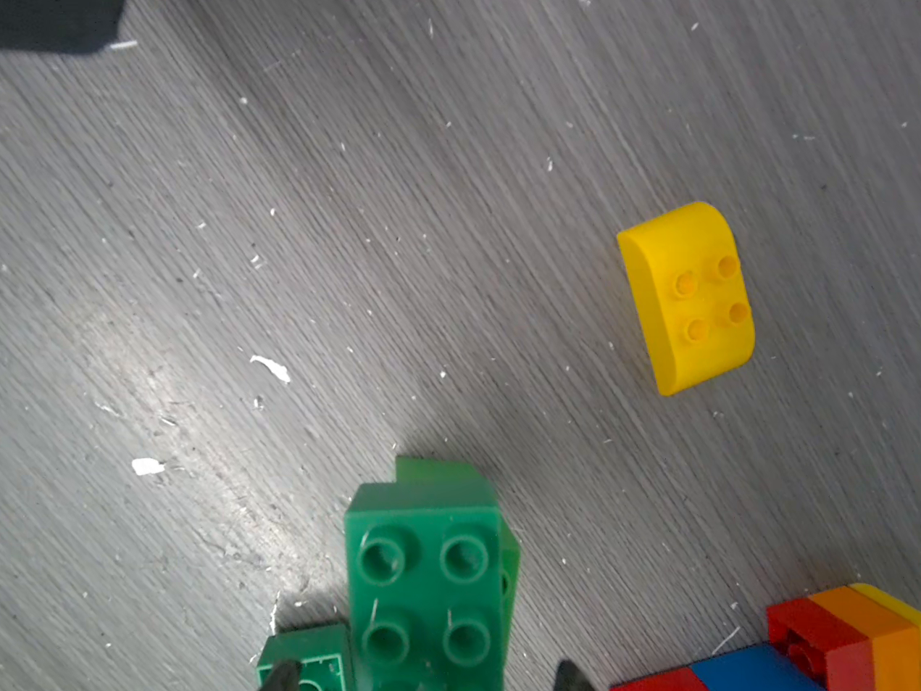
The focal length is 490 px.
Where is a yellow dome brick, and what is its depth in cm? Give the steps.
Position in the image: (687, 299)
Edges: (668, 213), (713, 377)
Apparent span = √((713 - 668)² + (377 - 213)²) = 170 px
True span ≈ 5.8 cm
Distance from the camera = focal length · true span / apparent span = 490 · 5.8 / 170 = 16.7 cm
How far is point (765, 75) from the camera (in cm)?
18.2
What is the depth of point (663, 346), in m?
0.181
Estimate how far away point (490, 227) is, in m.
0.183
